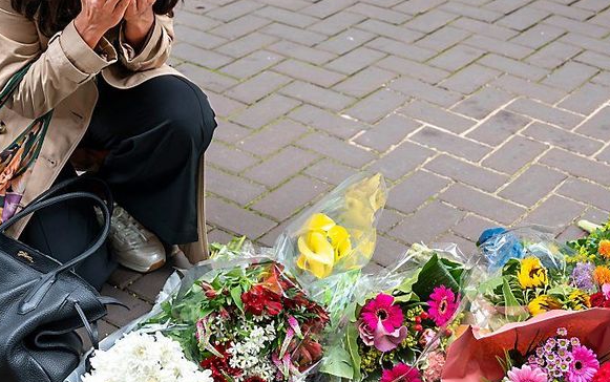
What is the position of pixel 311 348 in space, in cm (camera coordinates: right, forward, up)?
(2, 264, -42)

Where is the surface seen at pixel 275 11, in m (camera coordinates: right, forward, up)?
(-0.15, 5.33, 0.95)

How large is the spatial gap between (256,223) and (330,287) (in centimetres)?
76

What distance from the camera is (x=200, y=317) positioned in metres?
2.63

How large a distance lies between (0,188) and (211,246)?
76cm

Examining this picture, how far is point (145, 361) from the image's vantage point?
2.47m

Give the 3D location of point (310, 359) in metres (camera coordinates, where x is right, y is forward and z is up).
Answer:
(0.01, 2.65, -0.45)

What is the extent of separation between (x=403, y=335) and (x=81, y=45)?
114 centimetres

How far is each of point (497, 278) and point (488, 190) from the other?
1.10 m

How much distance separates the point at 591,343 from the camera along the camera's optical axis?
236 centimetres

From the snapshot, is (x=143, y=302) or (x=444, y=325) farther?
(x=143, y=302)

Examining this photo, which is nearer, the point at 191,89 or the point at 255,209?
the point at 191,89

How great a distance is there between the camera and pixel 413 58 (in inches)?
189

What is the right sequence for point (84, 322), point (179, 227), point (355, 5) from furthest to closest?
point (355, 5)
point (179, 227)
point (84, 322)

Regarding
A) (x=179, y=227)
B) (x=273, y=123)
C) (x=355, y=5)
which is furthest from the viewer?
(x=355, y=5)

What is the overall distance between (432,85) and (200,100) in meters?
1.74

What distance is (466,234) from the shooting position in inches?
136

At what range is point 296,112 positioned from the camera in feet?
14.1

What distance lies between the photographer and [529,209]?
3.61m

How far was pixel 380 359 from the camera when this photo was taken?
8.64 ft

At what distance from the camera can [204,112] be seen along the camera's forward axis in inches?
121

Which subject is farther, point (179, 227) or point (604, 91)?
point (604, 91)

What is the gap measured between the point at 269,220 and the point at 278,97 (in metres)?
1.03
